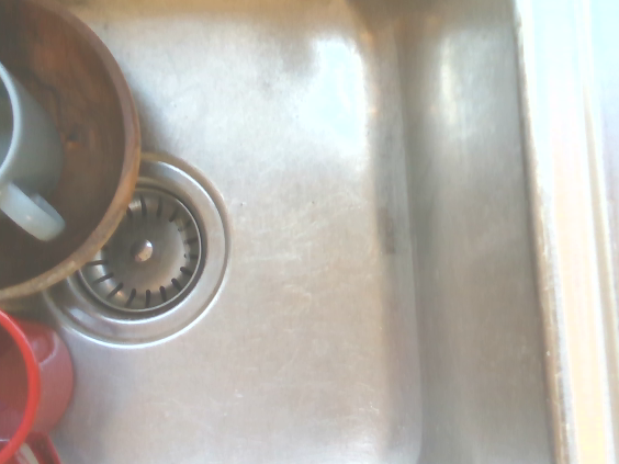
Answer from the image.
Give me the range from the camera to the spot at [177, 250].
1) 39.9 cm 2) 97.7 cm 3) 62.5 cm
1) 39.9 cm
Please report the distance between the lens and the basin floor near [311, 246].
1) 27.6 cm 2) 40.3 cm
2) 40.3 cm
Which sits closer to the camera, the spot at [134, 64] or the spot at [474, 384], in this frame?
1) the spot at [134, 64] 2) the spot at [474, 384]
2) the spot at [474, 384]
